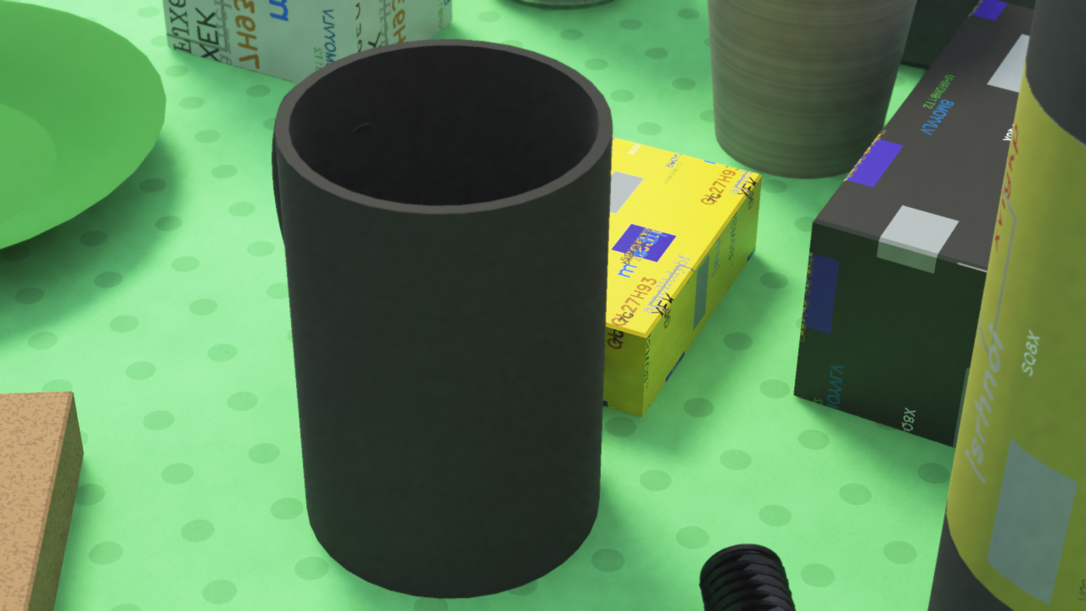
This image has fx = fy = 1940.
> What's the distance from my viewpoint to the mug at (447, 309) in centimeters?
Approx. 41.0 centimeters
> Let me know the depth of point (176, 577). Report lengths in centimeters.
Approx. 46.5 centimeters
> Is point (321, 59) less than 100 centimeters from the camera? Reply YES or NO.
YES
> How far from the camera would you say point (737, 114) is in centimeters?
Approx. 60.6 centimeters
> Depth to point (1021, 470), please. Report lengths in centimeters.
Approx. 38.5 centimeters
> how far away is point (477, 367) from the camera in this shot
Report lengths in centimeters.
Approx. 42.0 centimeters
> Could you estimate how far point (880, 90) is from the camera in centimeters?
Approx. 59.7 centimeters
